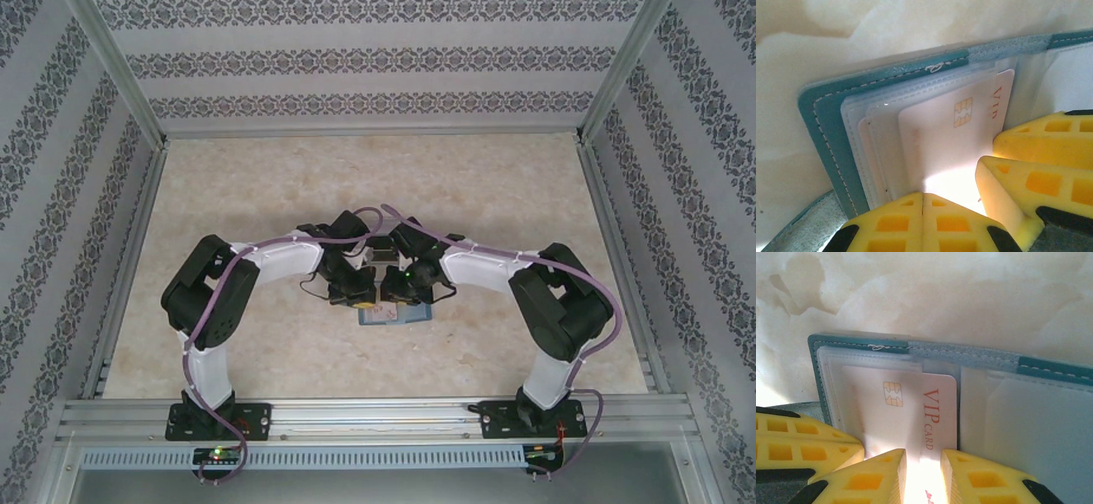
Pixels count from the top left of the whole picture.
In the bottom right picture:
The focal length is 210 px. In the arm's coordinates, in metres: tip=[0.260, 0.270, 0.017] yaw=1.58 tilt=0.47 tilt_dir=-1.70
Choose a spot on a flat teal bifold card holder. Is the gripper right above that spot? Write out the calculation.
Flat teal bifold card holder: pixel (861, 342)
Where the gripper would land: (927, 456)
Gap right in the picture ≈ -0.035 m
Gap up in the picture ≈ 0.048 m
Picture right, in the arm's axes = (cos(yaw), sin(yaw)) = (cos(1.58), sin(1.58)) = (-0.009, 1.000)
Picture up, in the arm's axes = (-sin(yaw), cos(yaw)) = (-1.000, -0.009)
Move = gap right × picture right + gap up × picture up = -0.035 × (-0.009, 1.000) + 0.048 × (-1.000, -0.009) = (-0.048, -0.035) m
Target = tip + move = (0.260, 0.270) + (-0.048, -0.035) = (0.212, 0.235) m
Distance to move = √((-0.048)² + (-0.035)²) = 0.059 m
Lined up (within 0.02 m)? 0.059 ≥ 0.02, so no
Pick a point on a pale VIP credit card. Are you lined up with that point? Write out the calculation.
Pale VIP credit card: pixel (914, 404)
Where the gripper would land: (927, 456)
Gap right in the picture ≈ -0.007 m
Gap up in the picture ≈ 0.025 m
Picture right, in the arm's axes = (cos(yaw), sin(yaw)) = (cos(1.58), sin(1.58)) = (-0.009, 1.000)
Picture up, in the arm's axes = (-sin(yaw), cos(yaw)) = (-1.000, -0.009)
Move = gap right × picture right + gap up × picture up = -0.007 × (-0.009, 1.000) + 0.025 × (-1.000, -0.009) = (-0.025, -0.007) m
Target = tip + move = (0.260, 0.270) + (-0.025, -0.007) = (0.235, 0.263) m
Distance to move = √((-0.025)² + (-0.007)²) = 0.026 m
Lined up (within 0.02 m)? 0.026 ≥ 0.02, so no
